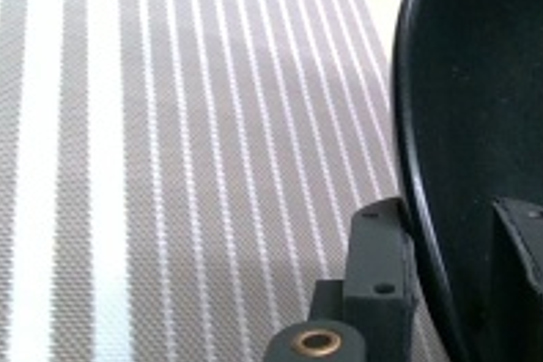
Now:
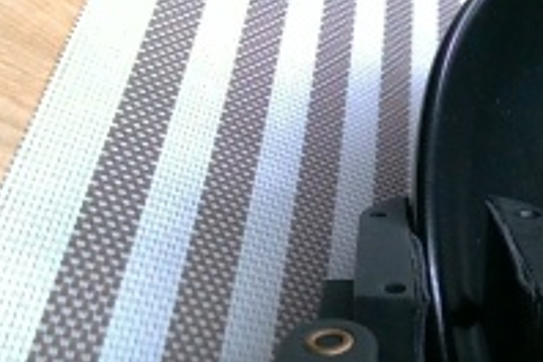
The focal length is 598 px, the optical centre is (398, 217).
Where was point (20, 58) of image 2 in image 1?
out of view
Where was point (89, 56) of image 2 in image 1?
out of view
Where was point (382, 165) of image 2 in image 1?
out of view
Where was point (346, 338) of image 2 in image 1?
on the gripper
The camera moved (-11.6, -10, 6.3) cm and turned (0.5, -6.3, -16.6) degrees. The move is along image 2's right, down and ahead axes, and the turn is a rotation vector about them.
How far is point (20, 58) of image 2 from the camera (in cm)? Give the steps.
In image 1: out of view, so can't triangulate
Depth ≈ 12.7 cm
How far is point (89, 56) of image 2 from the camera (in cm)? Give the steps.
In image 1: out of view, so can't triangulate
Depth ≈ 13.6 cm
